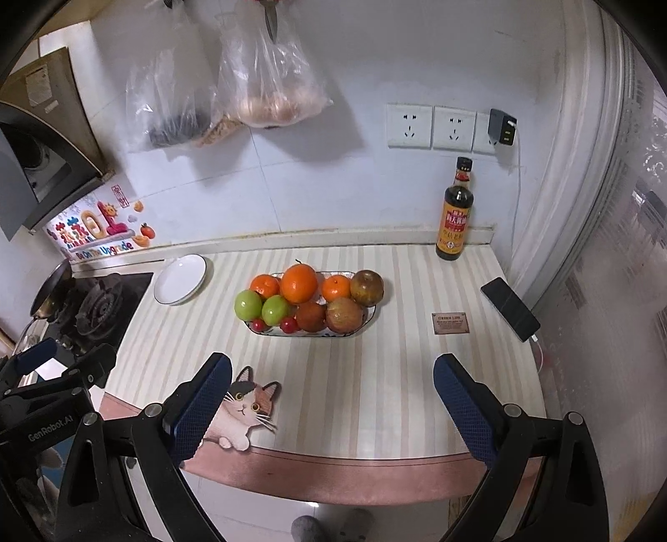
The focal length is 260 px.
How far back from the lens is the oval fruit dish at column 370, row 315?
About 47 centimetres
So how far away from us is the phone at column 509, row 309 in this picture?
About 45 centimetres
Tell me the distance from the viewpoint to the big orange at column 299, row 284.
About 49 centimetres
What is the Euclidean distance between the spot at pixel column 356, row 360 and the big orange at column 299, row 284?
About 18 centimetres
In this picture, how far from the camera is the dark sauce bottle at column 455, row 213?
About 47 centimetres
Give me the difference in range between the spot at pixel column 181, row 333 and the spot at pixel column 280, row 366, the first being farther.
About 7 centimetres
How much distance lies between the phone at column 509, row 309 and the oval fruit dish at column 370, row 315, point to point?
About 31 centimetres
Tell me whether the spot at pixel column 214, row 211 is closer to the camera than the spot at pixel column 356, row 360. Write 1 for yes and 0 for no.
0
